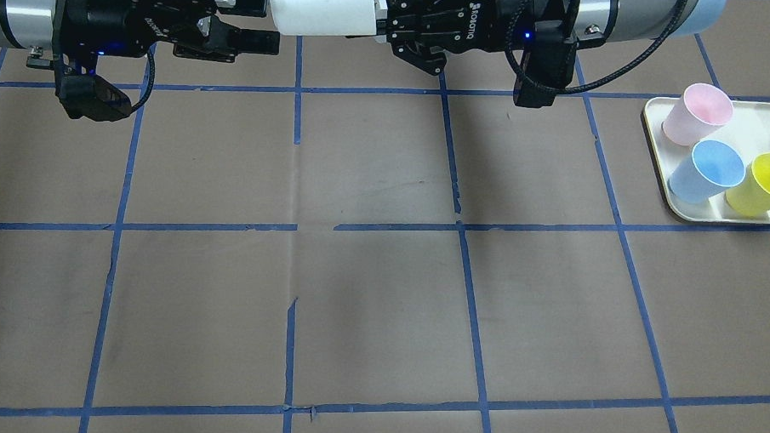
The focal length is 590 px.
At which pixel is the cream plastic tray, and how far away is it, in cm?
(665, 153), 93.8 cm
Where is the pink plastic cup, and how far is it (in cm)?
(702, 108), 93.5 cm
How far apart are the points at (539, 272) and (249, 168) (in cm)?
44.5
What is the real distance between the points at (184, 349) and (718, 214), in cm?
79.1
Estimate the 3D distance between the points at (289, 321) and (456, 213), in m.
0.285
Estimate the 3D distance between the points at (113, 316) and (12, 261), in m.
0.167
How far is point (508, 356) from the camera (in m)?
0.775
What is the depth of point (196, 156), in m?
0.901
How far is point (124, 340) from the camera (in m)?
0.766
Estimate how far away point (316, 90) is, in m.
0.967
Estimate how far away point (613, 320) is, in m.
0.806
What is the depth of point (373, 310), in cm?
80.0
